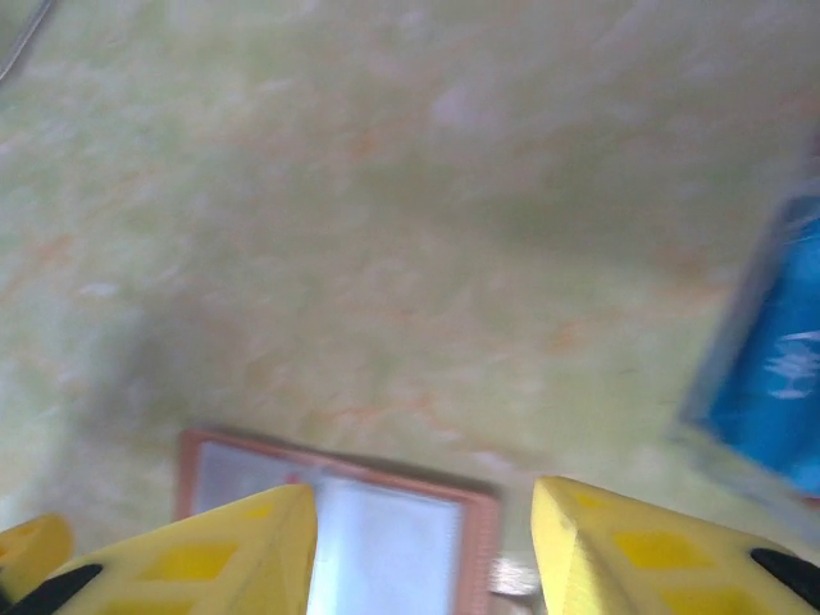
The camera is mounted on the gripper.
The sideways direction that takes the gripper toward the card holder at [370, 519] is left.
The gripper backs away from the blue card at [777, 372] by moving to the left.
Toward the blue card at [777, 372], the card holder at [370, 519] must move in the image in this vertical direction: up.
